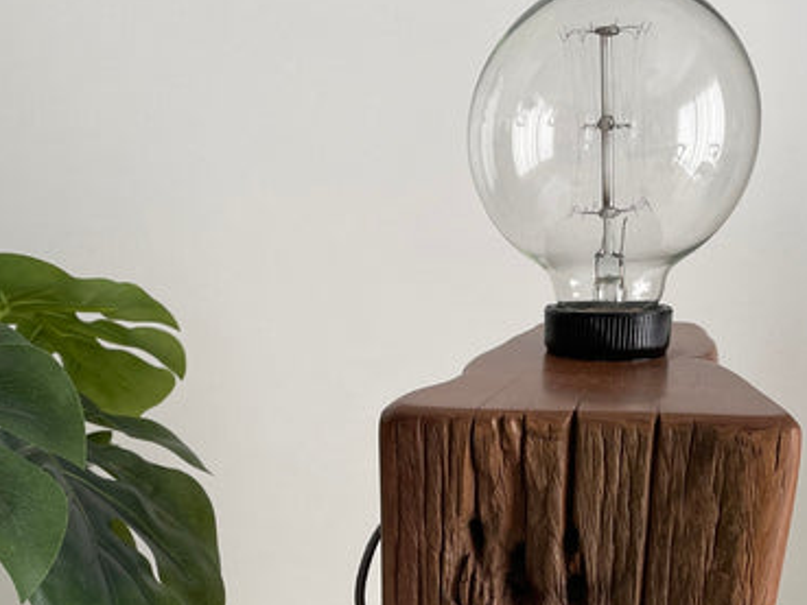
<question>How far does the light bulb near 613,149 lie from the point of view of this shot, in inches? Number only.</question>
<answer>26.2</answer>
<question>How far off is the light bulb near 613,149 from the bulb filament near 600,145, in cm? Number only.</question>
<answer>0.5</answer>
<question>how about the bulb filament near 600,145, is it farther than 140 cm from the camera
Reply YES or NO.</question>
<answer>NO.</answer>
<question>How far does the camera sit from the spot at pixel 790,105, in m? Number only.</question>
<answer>0.937</answer>
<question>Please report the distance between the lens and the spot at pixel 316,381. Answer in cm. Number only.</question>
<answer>93.8</answer>
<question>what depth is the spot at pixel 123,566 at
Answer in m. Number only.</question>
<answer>0.652</answer>
